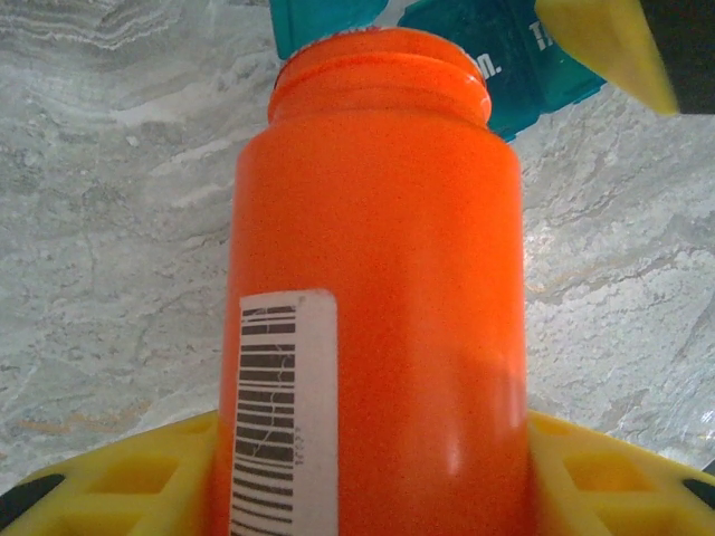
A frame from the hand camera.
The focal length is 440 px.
Estimate how far from the lens the spot at pixel column 190, row 319 is. (in inches) A rough figure will do.
=> 5 inches
how far is it the orange bottle at column 380, row 279 to the teal containers at column 526, row 68
(in inches) A rough figure will do.
=> 4 inches
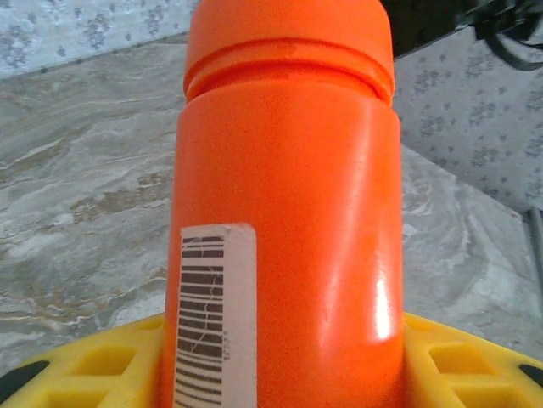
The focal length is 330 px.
Estimate how far from the lens the white barcode label at column 212, row 314 is. (in inches) A rough figure will do.
=> 2 inches
how far is it the white barcode label at column 212, row 314 to the spot at pixel column 40, row 202
(in inches) A rough figure will do.
=> 12 inches
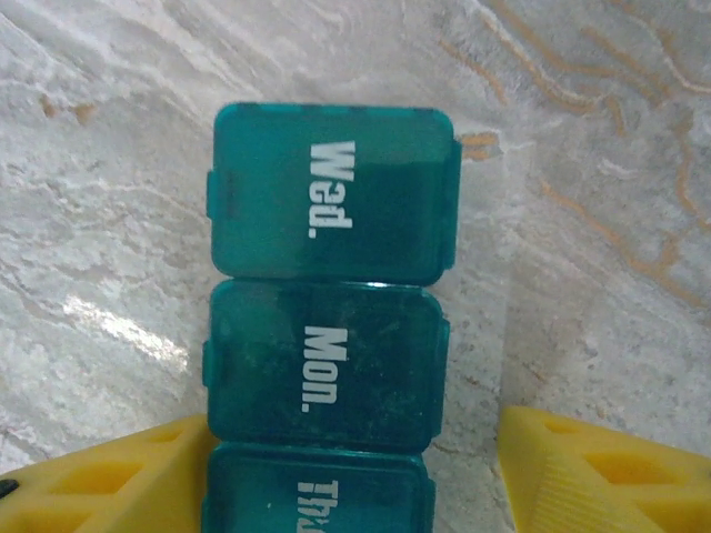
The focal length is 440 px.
Estimate how far from the lens the containers at column 329, row 366 is. (in inches) A rough figure will do.
=> 3 inches
how far is it the containers at column 329, row 366 to the spot at pixel column 520, row 386
(in inches) A rough figure will do.
=> 2 inches
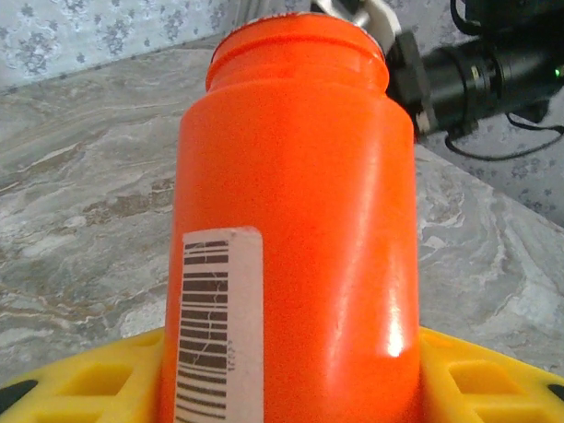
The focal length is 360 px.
Estimate how far from the lens the white barcode label at column 215, row 330 is. (in inches) A rough figure will do.
=> 2 inches
how far is it the bottle at column 298, row 220 to the white barcode label at column 215, row 330
(in inches) A rough figure will do.
=> 1 inch
